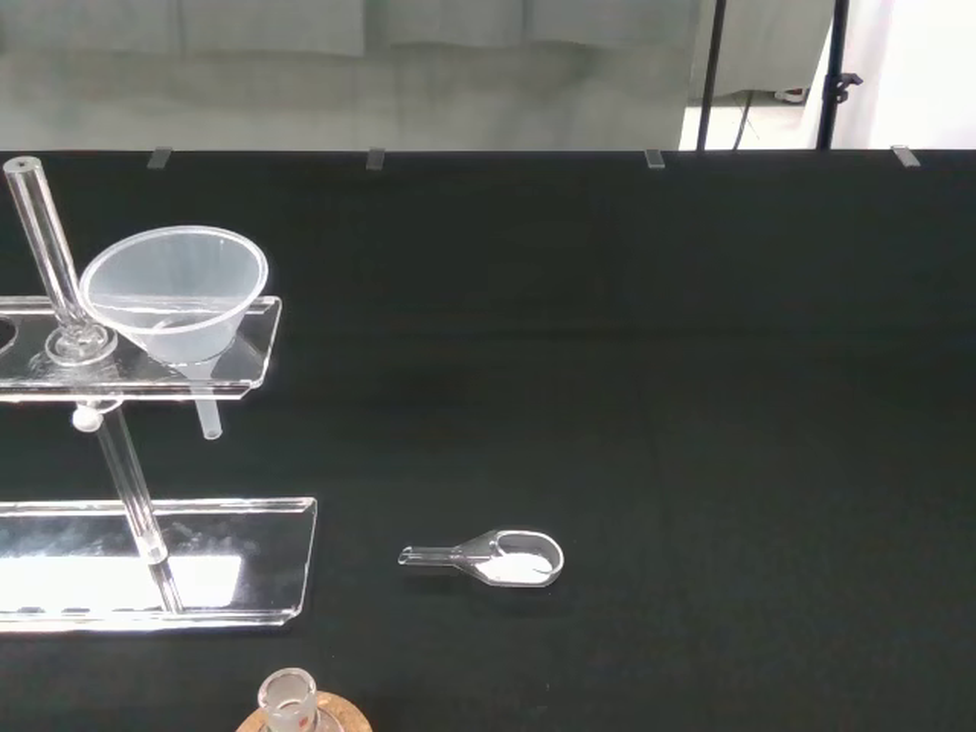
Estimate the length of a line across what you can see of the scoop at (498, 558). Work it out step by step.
True size ≈ 10.7 cm
Opposite edges: (400, 558), (563, 558)
Size in pixels = 563 - 400 = 163 px
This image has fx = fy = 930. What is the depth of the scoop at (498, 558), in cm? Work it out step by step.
Depth = focal length × true size / size in pixels = 930 × 10.7 / 163 = 61.0 cm
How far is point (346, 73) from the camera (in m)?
1.368
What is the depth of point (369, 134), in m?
1.432
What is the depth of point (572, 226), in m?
0.939
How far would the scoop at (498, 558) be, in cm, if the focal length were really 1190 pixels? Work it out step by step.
Depth = focal length × true size / size in pixels = 1190 × 10.7 / 163 = 78.1 cm
